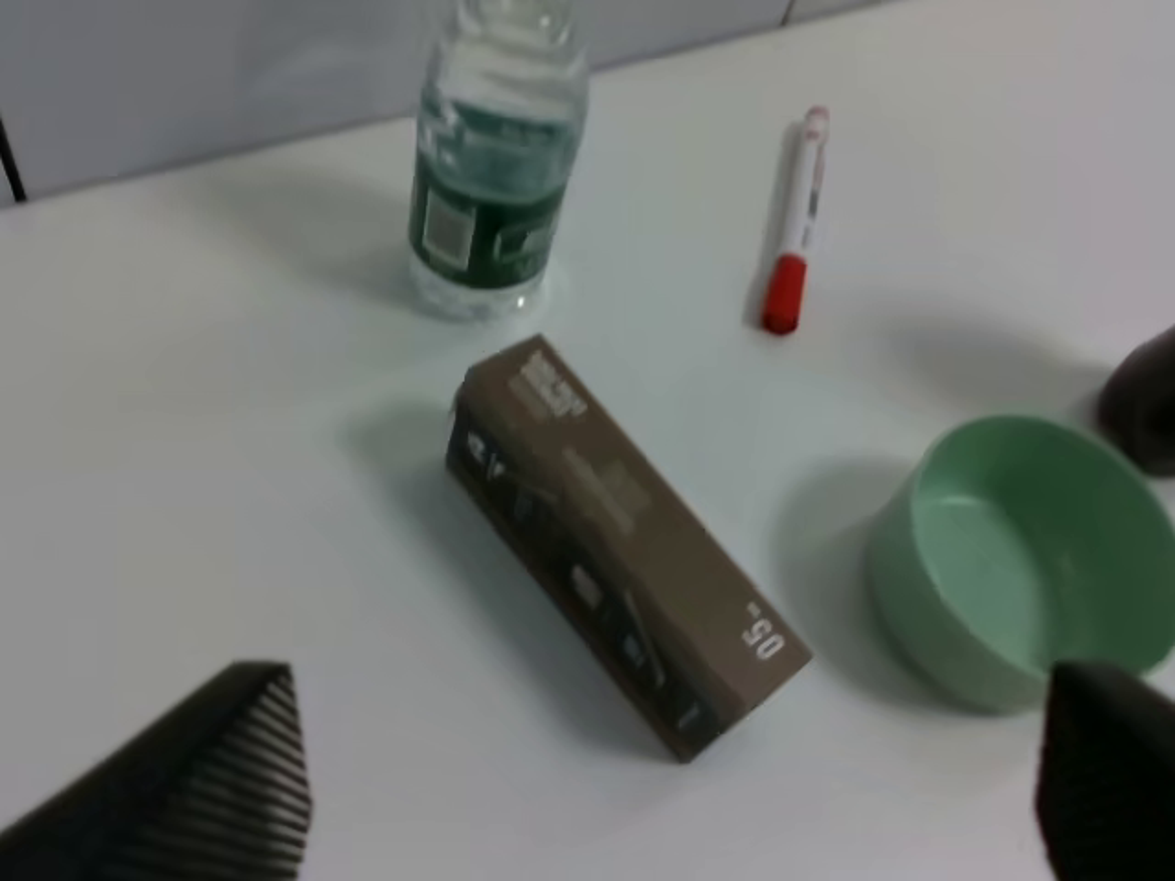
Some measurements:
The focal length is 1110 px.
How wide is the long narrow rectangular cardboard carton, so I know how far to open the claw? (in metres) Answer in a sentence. The estimated width of the long narrow rectangular cardboard carton is 0.059 meters.
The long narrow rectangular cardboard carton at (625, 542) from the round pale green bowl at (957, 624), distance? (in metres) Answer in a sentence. A straight line from the long narrow rectangular cardboard carton to the round pale green bowl would be 0.124 meters long.
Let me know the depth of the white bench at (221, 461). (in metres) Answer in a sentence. The z-distance from the camera to the white bench is 0.397 meters.
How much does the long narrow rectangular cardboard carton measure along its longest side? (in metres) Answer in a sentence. The overall length of the long narrow rectangular cardboard carton works out to 0.148 meters.
